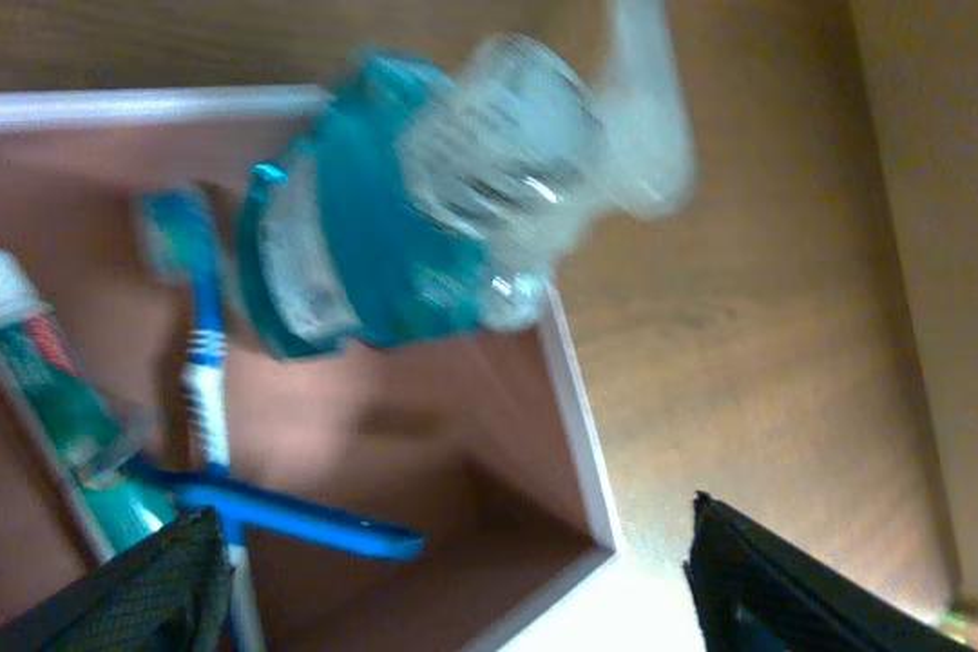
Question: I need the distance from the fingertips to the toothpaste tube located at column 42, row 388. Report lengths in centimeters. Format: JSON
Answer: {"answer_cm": 16.5}

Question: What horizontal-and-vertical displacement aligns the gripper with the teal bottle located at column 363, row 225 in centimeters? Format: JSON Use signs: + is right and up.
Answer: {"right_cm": -2.5, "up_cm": 2.8}

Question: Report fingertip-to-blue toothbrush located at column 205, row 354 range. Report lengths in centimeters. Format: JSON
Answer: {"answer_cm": 17.4}

